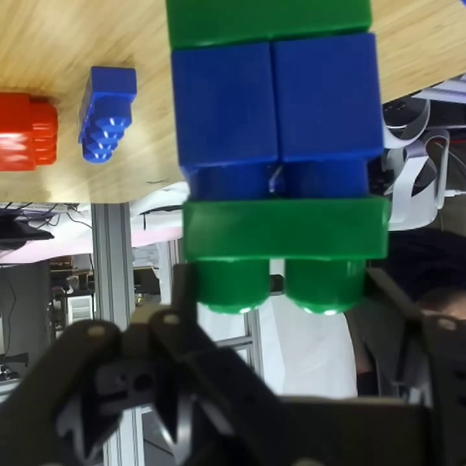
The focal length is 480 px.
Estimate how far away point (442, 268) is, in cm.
116.3
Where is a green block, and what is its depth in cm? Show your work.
Position in the image: (207, 21)
Edge pixels: (168, 24), (369, 24)
Size in pixels = 369 - 168 = 201 px
True size ≈ 5.9 cm
Depth = focal length · true size / size in pixels = 480 · 5.9 / 201 = 14.1 cm
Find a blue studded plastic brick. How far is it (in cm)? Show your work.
Position in the image: (221, 75)
Edge pixels: (220, 47), (231, 199)
Size in pixels = √((231 - 220)² + (199 - 47)²) = 152 px
True size ≈ 4.6 cm
Depth = focal length · true size / size in pixels = 480 · 4.6 / 152 = 14.5 cm
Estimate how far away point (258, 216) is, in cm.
14.6
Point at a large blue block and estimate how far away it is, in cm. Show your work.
Position in the image: (328, 96)
Edge pixels: (323, 37), (333, 160)
Size in pixels = √((333 - 323)² + (160 - 37)²) = 123 px
True size ≈ 3.6 cm
Depth = focal length · true size / size in pixels = 480 · 3.6 / 123 = 14.0 cm
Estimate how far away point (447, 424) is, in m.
0.08
